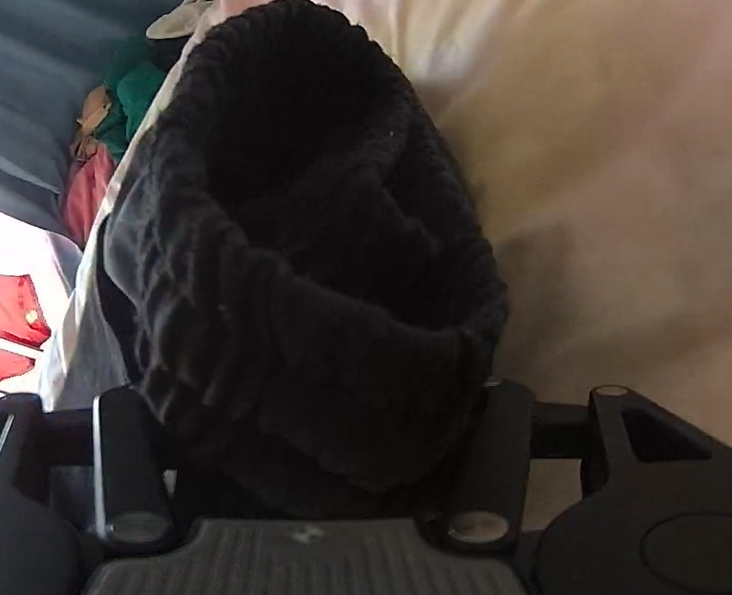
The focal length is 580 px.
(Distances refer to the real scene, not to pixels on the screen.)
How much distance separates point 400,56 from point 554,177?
0.461 feet

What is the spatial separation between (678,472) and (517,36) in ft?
0.60

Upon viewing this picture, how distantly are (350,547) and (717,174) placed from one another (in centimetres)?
12.5

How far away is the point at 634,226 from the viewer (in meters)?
0.14

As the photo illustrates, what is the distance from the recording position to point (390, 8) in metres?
0.29

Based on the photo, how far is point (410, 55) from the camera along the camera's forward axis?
0.27 m

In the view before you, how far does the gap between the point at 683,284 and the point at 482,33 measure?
0.14 metres

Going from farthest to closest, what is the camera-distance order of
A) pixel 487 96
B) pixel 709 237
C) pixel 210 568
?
1. pixel 487 96
2. pixel 709 237
3. pixel 210 568

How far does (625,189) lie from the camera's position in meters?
0.15

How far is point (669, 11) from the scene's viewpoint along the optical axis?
0.14 meters

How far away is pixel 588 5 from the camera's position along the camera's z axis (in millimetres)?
172

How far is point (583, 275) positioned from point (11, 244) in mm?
1712

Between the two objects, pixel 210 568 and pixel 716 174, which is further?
pixel 716 174

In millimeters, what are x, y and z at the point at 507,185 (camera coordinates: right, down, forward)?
(48, -37, 190)

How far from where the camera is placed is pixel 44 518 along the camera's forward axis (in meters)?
0.06

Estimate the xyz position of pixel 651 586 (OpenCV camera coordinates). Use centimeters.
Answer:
(3.0, 3.0, 4.9)

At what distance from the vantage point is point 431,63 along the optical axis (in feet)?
0.82

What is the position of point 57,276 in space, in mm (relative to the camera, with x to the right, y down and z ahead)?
(-802, -38, 1369)

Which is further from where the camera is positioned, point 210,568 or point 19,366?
point 19,366

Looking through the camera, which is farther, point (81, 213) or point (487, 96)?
point (81, 213)

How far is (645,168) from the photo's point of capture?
0.14 metres

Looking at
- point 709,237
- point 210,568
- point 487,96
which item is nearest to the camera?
point 210,568

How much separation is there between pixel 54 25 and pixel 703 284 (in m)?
1.71
